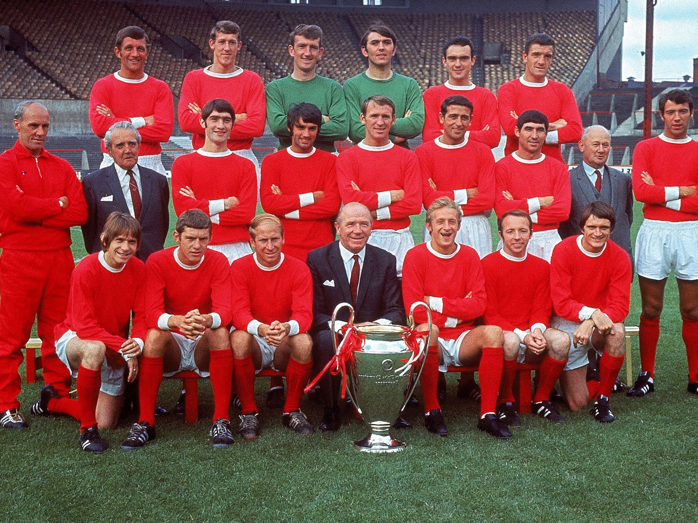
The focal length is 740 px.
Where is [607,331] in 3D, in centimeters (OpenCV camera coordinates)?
(159, 43, 454)

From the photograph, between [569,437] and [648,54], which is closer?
[569,437]

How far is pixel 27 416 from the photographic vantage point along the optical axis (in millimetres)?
4691

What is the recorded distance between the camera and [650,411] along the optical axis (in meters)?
4.63

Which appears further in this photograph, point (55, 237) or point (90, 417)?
point (55, 237)

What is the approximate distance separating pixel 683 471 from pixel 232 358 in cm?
248

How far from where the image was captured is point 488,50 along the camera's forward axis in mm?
31078

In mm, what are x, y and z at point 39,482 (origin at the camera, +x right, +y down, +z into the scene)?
(-1500, 1073, 3562)

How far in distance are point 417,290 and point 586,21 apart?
3122 cm

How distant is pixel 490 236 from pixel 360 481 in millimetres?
2198

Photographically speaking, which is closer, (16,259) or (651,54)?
(16,259)

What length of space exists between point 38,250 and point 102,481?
6.00ft

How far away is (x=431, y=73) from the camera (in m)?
29.9

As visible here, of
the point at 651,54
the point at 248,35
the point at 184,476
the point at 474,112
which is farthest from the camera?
the point at 248,35

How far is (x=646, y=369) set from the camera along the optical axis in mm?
5164

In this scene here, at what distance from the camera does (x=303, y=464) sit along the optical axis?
3809mm

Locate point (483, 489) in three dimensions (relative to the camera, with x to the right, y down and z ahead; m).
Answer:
(0.63, 1.07, 3.47)

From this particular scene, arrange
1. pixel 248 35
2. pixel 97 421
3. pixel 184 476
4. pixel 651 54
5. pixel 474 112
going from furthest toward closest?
1. pixel 248 35
2. pixel 651 54
3. pixel 474 112
4. pixel 97 421
5. pixel 184 476

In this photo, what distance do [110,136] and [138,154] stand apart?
352 millimetres

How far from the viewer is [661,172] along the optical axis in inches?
203

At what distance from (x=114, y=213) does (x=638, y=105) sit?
2662 cm

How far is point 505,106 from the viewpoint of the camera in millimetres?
5602

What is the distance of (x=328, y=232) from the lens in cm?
525
